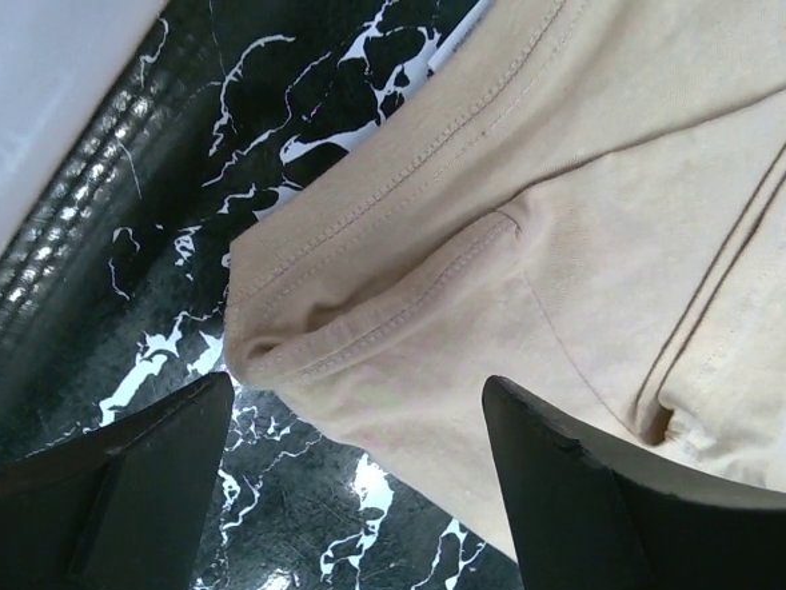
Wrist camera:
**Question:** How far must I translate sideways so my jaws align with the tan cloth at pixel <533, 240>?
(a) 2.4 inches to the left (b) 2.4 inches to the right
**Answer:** (b)

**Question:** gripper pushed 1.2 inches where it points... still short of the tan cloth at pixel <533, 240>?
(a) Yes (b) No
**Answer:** (a)

